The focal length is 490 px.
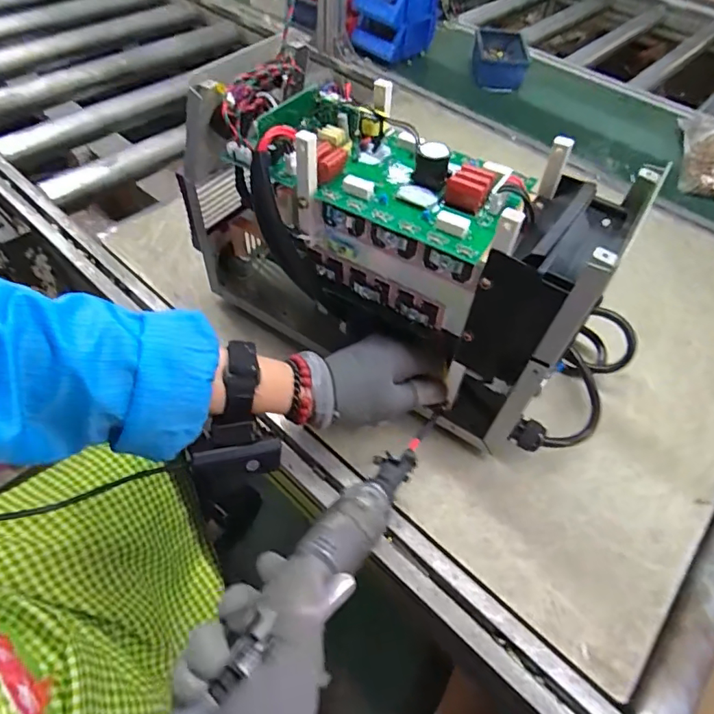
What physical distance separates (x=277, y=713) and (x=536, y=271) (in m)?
0.289

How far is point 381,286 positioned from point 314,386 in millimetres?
103

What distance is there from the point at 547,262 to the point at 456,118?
65.8cm

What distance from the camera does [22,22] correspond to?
108.7 centimetres

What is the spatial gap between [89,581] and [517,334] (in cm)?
48.7

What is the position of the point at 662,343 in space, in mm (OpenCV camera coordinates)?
(351, -15, 557)

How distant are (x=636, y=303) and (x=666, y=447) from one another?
188 millimetres

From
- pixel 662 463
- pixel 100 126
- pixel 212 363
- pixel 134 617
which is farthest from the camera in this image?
pixel 100 126

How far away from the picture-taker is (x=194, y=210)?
0.473m

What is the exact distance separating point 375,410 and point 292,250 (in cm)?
16.3

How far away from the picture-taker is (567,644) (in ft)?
1.207

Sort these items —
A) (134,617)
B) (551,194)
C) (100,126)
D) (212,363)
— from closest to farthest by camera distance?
(212,363), (551,194), (134,617), (100,126)

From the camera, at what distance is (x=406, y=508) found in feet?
1.393

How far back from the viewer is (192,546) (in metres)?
0.640

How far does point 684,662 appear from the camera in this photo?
0.378 m

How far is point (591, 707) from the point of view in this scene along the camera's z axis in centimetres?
34.9

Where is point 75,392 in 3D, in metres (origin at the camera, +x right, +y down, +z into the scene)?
(-0.181, 0.023, 0.312)

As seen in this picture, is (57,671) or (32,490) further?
(32,490)

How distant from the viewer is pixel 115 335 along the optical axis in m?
0.324

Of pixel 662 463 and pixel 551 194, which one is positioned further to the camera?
pixel 662 463

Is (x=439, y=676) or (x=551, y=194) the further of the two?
(x=439, y=676)

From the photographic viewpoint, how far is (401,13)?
2.887ft

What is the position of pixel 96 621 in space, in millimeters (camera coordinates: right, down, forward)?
(-263, 267, 491)
